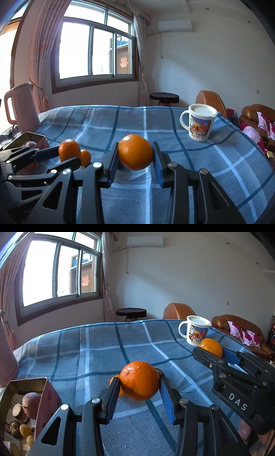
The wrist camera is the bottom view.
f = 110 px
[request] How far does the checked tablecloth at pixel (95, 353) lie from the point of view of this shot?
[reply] Around 0.291 m.
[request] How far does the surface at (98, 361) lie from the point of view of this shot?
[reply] Around 0.266 m.
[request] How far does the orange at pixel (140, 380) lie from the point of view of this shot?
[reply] Around 0.104 m.
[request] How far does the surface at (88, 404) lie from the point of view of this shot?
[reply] Around 0.067 m.
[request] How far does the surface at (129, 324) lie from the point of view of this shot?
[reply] Around 0.395 m.
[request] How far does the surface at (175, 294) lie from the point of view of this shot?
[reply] Around 2.191 m.
